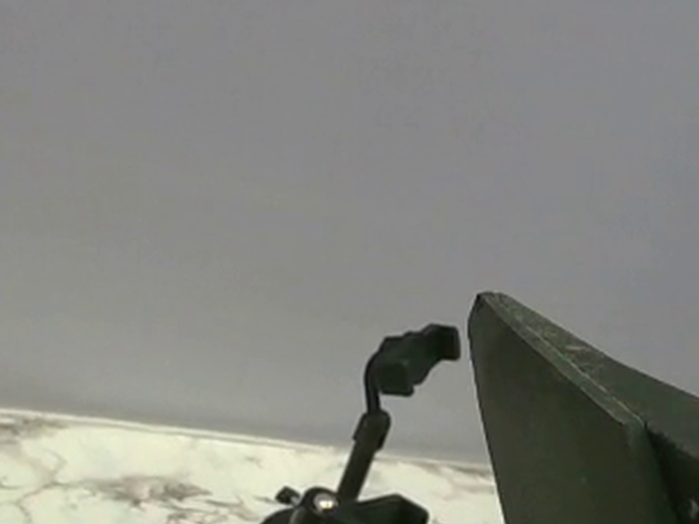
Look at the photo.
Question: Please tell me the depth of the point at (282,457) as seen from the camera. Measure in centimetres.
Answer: 82.3cm

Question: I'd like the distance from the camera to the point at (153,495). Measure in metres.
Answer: 0.723m

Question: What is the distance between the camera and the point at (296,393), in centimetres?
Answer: 83.7cm

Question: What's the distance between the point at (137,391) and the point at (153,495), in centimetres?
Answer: 10.5cm

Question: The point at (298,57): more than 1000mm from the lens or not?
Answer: no

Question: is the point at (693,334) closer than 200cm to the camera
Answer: yes

